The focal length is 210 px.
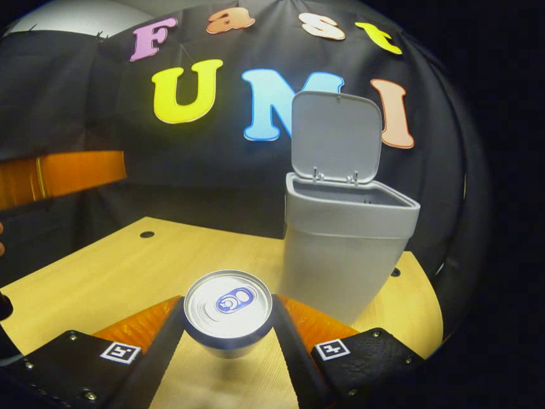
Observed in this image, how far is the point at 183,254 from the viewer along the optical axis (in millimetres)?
533

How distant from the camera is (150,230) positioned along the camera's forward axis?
25.55 inches

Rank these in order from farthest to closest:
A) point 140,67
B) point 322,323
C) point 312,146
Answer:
point 140,67 → point 312,146 → point 322,323

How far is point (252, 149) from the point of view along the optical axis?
0.646 meters

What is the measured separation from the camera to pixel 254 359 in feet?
0.803

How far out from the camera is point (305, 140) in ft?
1.292

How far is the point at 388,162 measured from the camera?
625mm

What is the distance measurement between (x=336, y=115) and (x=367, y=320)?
501 mm

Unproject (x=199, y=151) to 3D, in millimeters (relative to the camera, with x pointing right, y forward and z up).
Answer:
(-249, 657, 217)

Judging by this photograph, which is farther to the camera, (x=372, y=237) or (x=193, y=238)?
(x=193, y=238)

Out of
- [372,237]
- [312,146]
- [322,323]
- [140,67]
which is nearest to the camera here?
[322,323]

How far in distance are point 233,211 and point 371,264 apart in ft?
1.760

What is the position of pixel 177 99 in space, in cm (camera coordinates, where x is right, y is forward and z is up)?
(-33.2, 60.6, 45.8)

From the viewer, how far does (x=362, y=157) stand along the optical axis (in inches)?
15.86

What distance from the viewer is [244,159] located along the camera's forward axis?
0.656m

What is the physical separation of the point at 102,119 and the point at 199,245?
0.817 meters

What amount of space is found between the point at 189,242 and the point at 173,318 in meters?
0.560

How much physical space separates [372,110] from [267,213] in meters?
0.495

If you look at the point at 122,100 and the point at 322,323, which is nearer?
the point at 322,323

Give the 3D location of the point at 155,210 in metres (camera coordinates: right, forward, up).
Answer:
(-0.475, 0.731, -0.027)

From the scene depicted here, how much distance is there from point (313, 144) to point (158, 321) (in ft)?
1.339

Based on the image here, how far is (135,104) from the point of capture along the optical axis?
23.76 inches

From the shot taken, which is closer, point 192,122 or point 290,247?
point 290,247
